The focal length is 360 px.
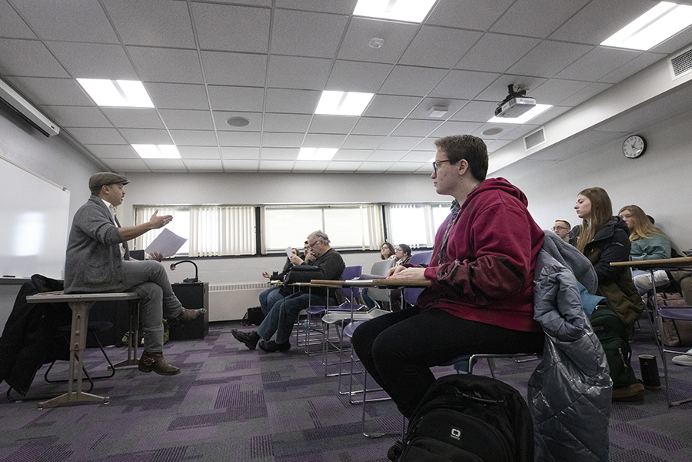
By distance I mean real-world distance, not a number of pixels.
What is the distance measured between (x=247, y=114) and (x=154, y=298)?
266 cm

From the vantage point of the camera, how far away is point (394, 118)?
4.69 m

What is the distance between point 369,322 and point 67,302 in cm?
193

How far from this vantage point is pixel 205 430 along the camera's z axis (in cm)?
175

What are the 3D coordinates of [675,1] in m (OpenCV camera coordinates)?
(2.62, -1.82, 2.87)

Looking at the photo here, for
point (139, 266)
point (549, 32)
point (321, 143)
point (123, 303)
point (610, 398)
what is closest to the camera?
point (610, 398)

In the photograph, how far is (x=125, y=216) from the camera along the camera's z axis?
20.3 ft

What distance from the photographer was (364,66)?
3.51 meters

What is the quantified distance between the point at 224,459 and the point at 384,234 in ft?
19.4

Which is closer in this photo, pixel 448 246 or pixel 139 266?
pixel 448 246

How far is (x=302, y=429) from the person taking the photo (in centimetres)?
172

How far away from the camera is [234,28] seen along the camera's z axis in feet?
9.43

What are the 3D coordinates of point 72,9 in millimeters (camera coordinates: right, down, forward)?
(-1958, -1584, 2588)

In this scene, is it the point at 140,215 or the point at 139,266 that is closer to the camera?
the point at 139,266

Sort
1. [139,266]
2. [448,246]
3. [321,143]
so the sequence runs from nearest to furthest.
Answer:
[448,246] → [139,266] → [321,143]

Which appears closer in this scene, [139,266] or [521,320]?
[521,320]

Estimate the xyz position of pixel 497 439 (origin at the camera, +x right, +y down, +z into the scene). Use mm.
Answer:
(368, 504, 875)

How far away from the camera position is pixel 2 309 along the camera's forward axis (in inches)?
134

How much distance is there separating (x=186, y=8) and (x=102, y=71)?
51.7 inches

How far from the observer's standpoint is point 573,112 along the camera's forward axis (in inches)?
184

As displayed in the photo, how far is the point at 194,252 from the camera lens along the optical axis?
20.9ft

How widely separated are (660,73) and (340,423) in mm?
4558

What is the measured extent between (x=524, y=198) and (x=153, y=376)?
291 cm
